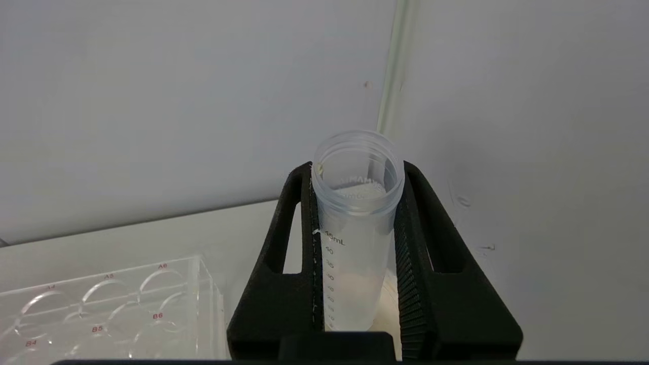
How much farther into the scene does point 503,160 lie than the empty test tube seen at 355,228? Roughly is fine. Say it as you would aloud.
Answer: Two inches
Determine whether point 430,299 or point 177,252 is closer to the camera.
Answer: Point 430,299
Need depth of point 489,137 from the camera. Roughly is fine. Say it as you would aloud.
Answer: Eight inches
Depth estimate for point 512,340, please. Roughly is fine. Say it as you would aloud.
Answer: Three inches
